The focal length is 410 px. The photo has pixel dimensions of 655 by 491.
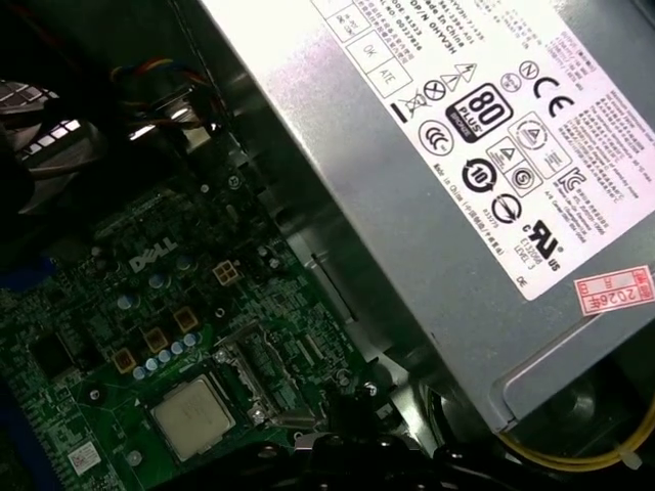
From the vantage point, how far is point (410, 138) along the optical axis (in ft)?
0.261

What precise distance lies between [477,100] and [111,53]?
0.131 metres

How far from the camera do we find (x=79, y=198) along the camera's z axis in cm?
16.2

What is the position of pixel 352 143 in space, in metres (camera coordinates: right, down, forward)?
(0.005, -0.021, 0.079)

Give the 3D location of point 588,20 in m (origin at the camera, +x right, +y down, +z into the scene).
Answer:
(0.055, -0.048, 0.084)

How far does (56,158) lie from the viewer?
16.5 cm

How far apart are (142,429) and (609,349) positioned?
20.9 cm

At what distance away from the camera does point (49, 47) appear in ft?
0.393

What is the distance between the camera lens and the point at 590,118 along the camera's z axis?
8.1cm

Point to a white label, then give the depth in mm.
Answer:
(491,101), 81 mm

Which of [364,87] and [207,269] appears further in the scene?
[207,269]

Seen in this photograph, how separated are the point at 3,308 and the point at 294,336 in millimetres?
154

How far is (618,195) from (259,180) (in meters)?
0.179

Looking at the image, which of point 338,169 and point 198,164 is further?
point 198,164

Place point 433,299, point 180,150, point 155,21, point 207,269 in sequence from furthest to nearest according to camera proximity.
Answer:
1. point 207,269
2. point 180,150
3. point 155,21
4. point 433,299

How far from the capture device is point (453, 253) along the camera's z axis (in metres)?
0.077

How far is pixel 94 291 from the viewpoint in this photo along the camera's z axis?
0.700 ft

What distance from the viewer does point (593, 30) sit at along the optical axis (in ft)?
0.274
